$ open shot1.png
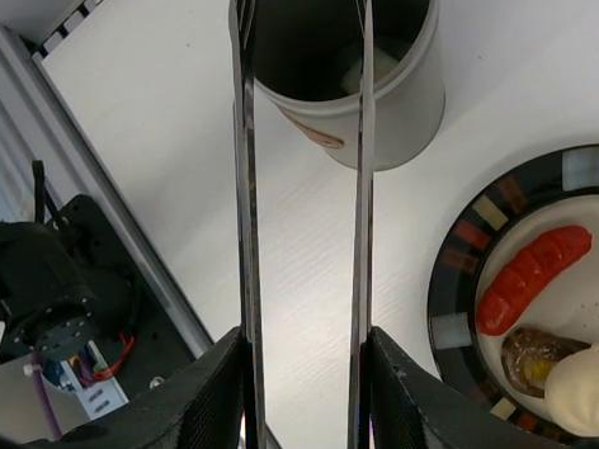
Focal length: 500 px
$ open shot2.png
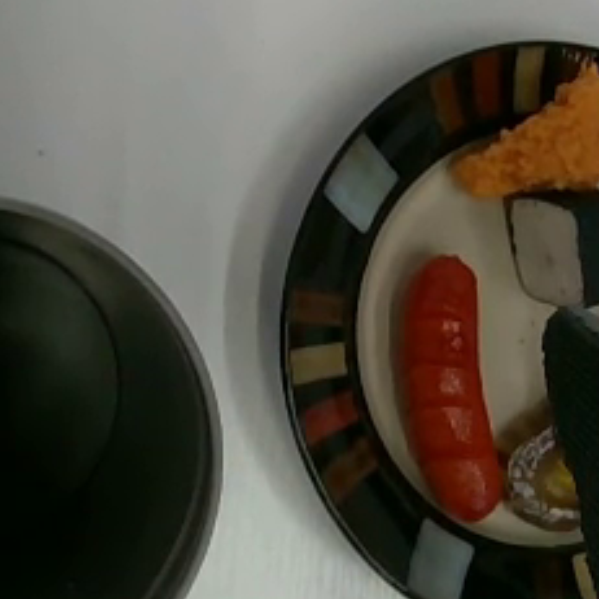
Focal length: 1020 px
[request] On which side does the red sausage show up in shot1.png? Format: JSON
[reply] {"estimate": "right"}
